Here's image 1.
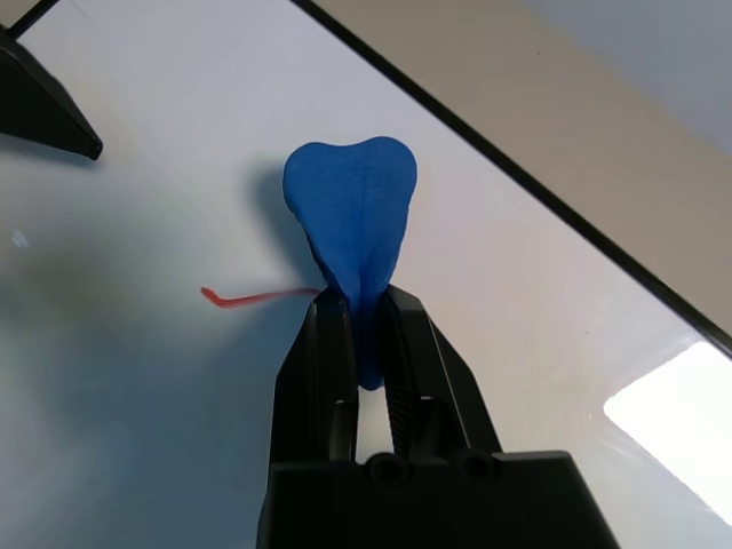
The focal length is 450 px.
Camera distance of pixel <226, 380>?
Roughly 15.9 cm.
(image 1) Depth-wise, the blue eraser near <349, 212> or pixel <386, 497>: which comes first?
Pixel <386, 497> is closest.
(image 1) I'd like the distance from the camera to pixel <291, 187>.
Approximately 13.6 cm.
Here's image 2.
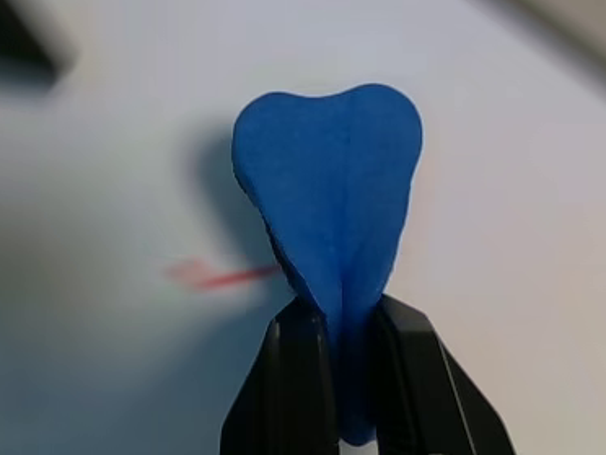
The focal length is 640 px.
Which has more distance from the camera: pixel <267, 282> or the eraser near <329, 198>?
I think pixel <267, 282>.
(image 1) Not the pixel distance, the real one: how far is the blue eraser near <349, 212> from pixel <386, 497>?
About 8.7 cm apart.
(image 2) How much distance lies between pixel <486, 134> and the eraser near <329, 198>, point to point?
It's about 6.8 cm.
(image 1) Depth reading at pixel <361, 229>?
Estimated at 13.3 cm.
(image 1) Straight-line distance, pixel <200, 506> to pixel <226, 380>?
Around 4.2 cm, point to point.
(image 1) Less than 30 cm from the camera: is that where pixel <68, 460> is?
Yep.
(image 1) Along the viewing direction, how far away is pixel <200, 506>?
Close to 14.9 cm.
